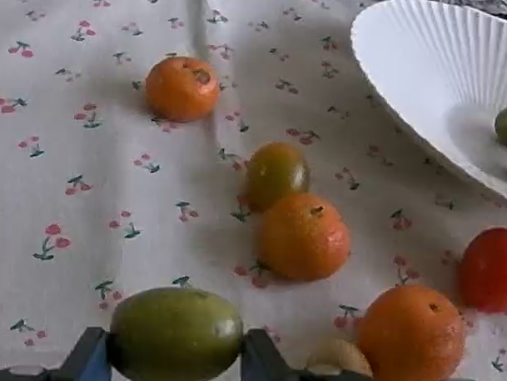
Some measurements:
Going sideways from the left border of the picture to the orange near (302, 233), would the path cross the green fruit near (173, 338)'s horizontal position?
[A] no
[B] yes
B
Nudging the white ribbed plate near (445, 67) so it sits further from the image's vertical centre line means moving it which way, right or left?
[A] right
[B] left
A
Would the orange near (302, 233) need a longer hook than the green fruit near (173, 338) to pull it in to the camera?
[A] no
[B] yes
B
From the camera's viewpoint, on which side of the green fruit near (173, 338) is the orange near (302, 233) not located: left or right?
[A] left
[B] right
A
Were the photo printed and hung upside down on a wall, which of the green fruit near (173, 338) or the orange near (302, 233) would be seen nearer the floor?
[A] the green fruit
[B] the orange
B
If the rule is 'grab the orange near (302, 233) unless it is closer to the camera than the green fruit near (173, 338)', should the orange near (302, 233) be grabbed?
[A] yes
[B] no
A
